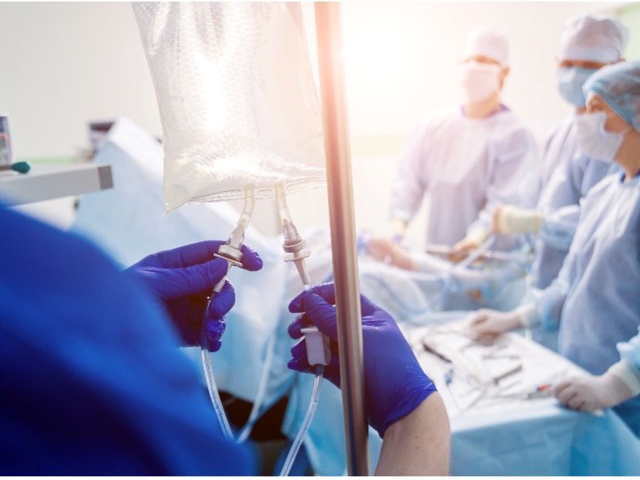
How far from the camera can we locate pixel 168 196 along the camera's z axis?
1.98ft

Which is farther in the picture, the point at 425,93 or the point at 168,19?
the point at 425,93

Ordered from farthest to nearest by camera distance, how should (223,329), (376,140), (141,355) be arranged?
1. (376,140)
2. (223,329)
3. (141,355)

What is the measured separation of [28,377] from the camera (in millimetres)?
477

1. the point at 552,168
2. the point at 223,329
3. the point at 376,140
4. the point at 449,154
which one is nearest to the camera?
the point at 223,329

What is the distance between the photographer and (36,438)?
0.50 metres

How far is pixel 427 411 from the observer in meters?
0.61

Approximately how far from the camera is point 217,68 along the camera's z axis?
1.96 ft

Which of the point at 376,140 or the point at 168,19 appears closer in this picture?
the point at 168,19

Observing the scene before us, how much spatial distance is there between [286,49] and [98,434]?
1.43 ft

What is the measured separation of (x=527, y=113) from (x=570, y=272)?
1.25 m

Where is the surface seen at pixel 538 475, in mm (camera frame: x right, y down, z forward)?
(428, 461, 1057)

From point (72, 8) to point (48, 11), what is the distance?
0.12 meters

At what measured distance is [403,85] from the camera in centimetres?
236

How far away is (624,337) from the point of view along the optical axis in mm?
1162

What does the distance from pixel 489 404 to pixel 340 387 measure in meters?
0.54

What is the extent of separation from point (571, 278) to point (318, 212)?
2.90ft

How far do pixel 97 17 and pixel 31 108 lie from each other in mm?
623

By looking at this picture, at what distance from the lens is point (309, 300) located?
627mm

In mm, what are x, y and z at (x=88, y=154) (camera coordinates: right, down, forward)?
(-1361, -502, 3202)

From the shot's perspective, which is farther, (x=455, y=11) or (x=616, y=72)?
(x=455, y=11)

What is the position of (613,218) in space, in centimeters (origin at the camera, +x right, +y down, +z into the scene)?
(64, -5, 117)

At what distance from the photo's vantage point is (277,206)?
64 centimetres
